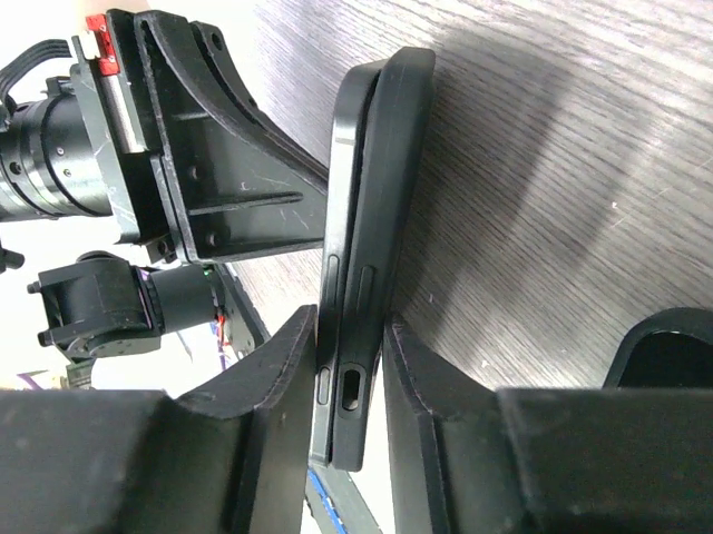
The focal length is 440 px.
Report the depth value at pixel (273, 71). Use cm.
25.8 centimetres.
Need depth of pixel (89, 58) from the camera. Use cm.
15.4 centimetres.
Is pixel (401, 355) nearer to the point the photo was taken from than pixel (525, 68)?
Yes.
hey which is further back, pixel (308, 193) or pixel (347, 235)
Pixel (308, 193).
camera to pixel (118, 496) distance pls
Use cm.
3.1 centimetres.
